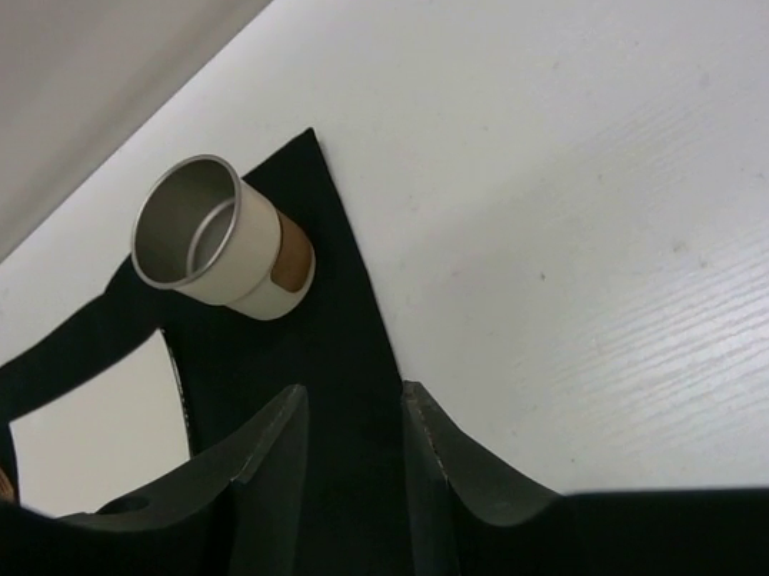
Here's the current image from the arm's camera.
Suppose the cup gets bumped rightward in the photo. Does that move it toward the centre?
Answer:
yes
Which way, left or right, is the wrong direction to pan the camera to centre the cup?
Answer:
right
